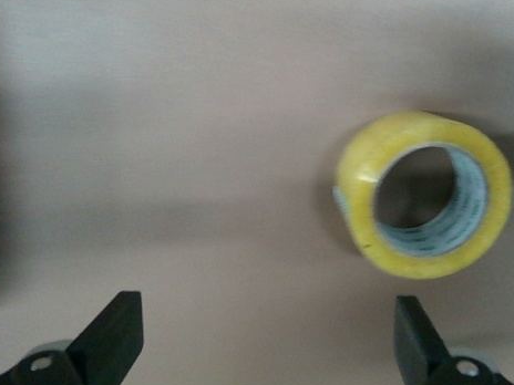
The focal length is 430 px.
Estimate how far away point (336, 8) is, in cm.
29.3
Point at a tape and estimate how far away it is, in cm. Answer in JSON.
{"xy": [431, 250], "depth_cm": 29.8}
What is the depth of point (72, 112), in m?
0.297
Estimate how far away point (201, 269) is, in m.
0.329
